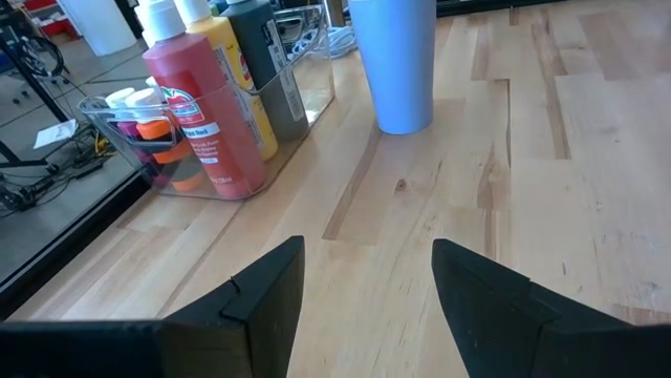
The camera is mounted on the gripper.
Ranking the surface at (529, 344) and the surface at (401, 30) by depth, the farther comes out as the surface at (401, 30).
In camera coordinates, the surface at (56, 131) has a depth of 280cm.
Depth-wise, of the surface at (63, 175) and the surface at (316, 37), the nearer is the surface at (316, 37).
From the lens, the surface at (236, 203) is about 32cm away.
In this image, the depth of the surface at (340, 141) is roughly 36cm.
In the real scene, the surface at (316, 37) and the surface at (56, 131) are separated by 338cm, point to point.
